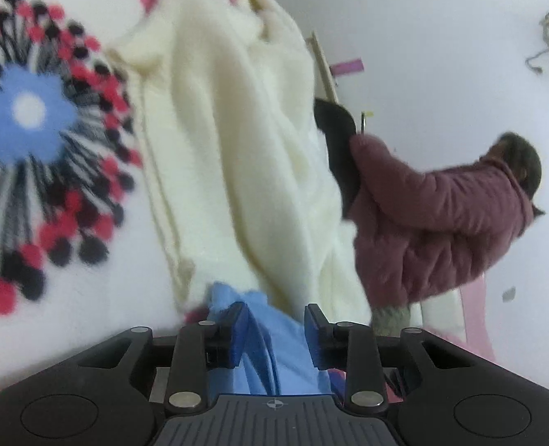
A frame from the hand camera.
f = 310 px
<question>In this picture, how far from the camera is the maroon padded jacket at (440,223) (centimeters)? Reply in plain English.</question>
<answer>From the lens, the maroon padded jacket at (440,223) is about 58.9 cm away.</answer>
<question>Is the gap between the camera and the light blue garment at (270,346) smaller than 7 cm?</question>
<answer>No.</answer>
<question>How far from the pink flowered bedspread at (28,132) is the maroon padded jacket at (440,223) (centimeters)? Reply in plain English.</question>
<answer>The segment joining the maroon padded jacket at (440,223) and the pink flowered bedspread at (28,132) has a length of 67.5 cm.</answer>
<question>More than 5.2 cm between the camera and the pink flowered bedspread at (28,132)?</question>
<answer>Yes.</answer>
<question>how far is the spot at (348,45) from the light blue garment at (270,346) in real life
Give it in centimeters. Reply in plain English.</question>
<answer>The segment joining the light blue garment at (270,346) and the spot at (348,45) has a length of 152.7 cm.</answer>
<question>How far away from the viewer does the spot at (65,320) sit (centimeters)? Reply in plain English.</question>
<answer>Along the camera's viewing axis, the spot at (65,320) is 7.6 cm out.</answer>
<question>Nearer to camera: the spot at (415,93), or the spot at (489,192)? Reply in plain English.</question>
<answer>Of the spot at (489,192) and the spot at (415,93), the one nearer the lens is the spot at (489,192).</answer>
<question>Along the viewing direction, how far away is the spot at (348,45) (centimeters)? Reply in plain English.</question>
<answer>The spot at (348,45) sits 129.4 cm from the camera.</answer>
